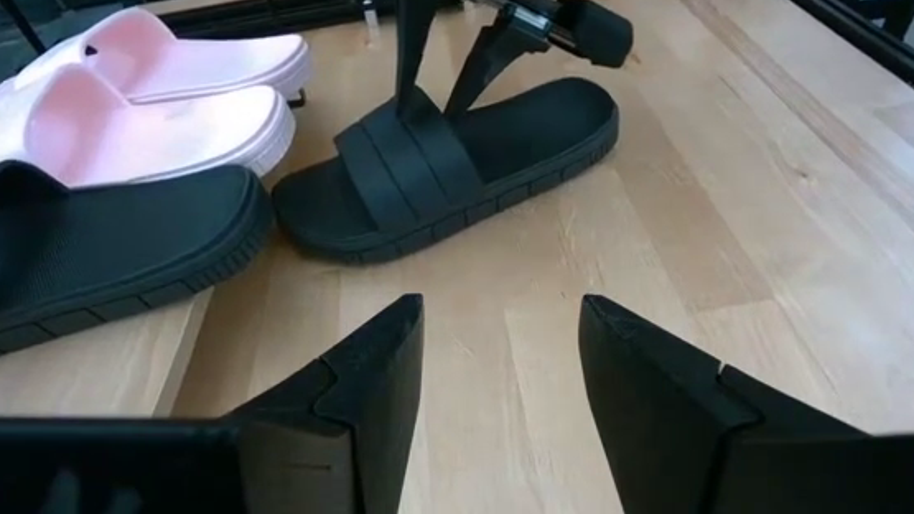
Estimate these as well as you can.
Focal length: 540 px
Q: If the camera were pointing due north, would the black slide at <424, 175> be east or west of the pink slide at <160, 68>?
A: east
Q: If a horizontal line sweeps up the photo from its bottom edge, which would it touch first, the black slide at <424, 175> or the pink slide at <160, 68>?
A: the black slide
Q: To keep a napkin apart from the pink slide at <160, 68>, which side of the photo, right or left, should it be placed on?
A: right
